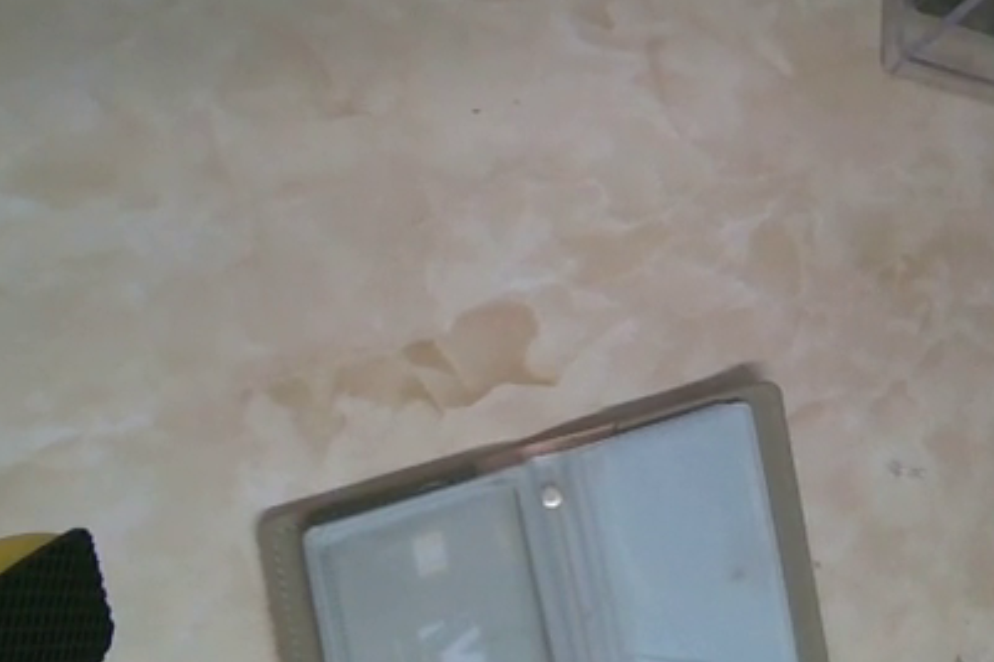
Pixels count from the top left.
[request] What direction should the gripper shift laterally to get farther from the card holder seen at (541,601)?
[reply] right
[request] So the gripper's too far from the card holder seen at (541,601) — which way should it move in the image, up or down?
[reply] down
